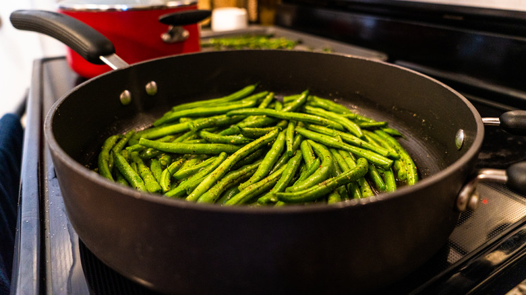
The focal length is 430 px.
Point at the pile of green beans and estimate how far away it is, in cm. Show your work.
Pixel: (260, 151)
Edges: (98, 154), (408, 154)
Size in the image = 408 − 98 = 310 px
Physical size ≈ 22.0 cm
Distance = focal length × physical size / size in the image = 430 × 22.0 / 310 = 30.5 cm
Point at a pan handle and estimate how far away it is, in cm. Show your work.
Pixel: (69, 34)
Edges: (13, 11), (127, 64)
Size in the image = √((127 − 13)² + (64 − 11)²) = 126 px
Physical size ≈ 9.5 cm
Distance = focal length × physical size / size in the image = 430 × 9.5 / 126 = 32.4 cm
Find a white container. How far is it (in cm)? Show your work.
Pixel: (228, 19)
Edges: (212, 20), (247, 17)
Size in the image = √((247 − 212)² + (20 − 17)²) = 35 px
Physical size ≈ 5.9 cm
Distance = focal length × physical size / size in the image = 430 × 5.9 / 35 = 72.5 cm
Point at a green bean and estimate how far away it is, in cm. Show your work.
Pixel: (287, 116)
Edges: (228, 112), (342, 126)
Size in the image = √((342 − 228)² + (126 − 112)²) = 115 px
Physical size ≈ 9.3 cm
Distance = focal length × physical size / size in the image = 430 × 9.3 / 115 = 34.8 cm
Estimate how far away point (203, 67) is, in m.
0.389
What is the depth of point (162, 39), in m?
0.421
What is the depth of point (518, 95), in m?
0.373
